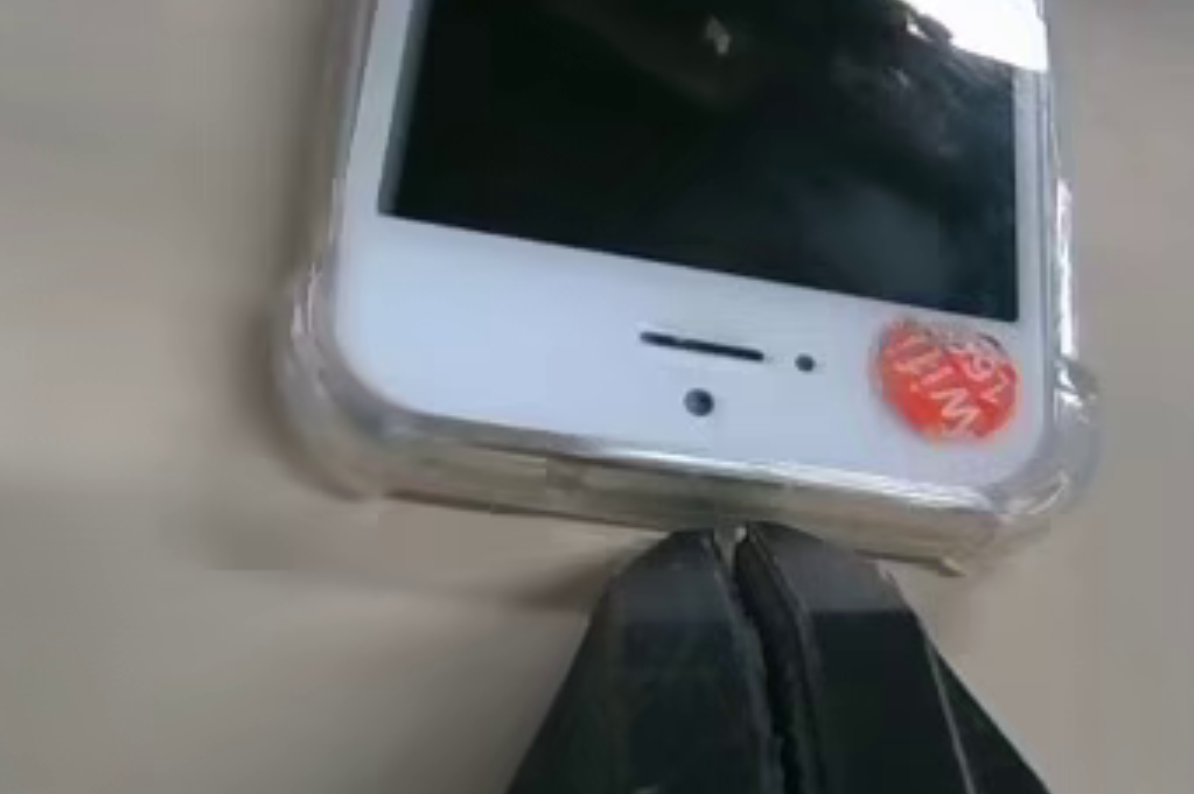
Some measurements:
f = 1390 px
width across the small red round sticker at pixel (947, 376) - 0.01 m
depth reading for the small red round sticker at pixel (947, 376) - 0.11 m
